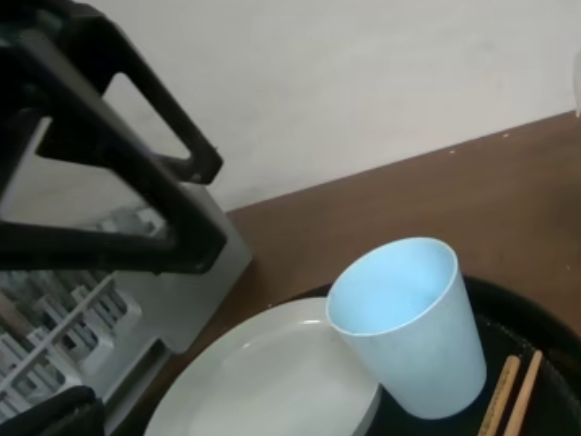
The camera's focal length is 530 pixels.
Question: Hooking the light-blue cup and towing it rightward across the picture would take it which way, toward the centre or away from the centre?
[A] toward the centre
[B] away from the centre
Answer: B

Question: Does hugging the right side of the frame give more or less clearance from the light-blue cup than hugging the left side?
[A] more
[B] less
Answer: B

